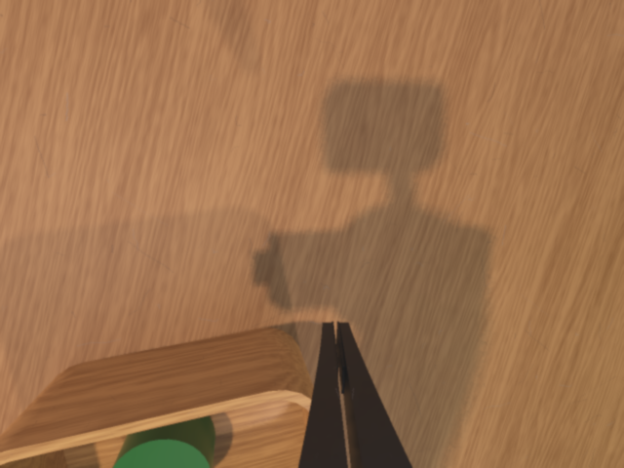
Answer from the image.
(1) Q: how far are the fingertips from the cylinder?
Solution: The separation between the fingertips and the cylinder measures 12.6 cm.
(2) How far is it, along the gripper's heading, from the fingertips to the surface at (593, 355)?
Solution: To be level with the surface at (593, 355), the gripper must still advance 13.1 cm.
(3) How much must you move, and which ways, to put your fingers on the surface at (113, 49)?
Solution: Getting the fingertips onto the surface at (113, 49) requires moving 11.1 cm left, 10.4 cm up and 10.0 cm forward.
(4) For a straight-on approach to the surface at (593, 355), what lateral and vertical repositioning does the gripper need first?
Solution: Pointing the fingers straight at the surface at (593, 355) calls for a shift of 21.2 cm right and 10.7 cm down.
(5) The surface at (479, 242) is on the left or the right of the end effector?
Solution: To line up with the surface at (479, 242), the gripper must shift right.
(6) Given the gripper's current pointing direction, how far ahead of the fingertips is the surface at (479, 242)?
Solution: The gripper's remaining advance to be level with the surface at (479, 242) is 12.6 cm.
